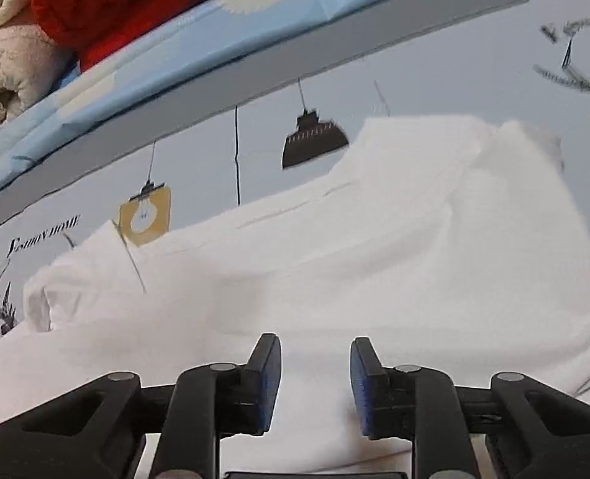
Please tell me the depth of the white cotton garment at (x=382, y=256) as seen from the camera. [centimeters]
29.4
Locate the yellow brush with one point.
Can't see any yellow brush.
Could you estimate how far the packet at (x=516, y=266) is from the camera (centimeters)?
Not found.
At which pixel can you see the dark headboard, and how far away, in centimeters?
No dark headboard visible.
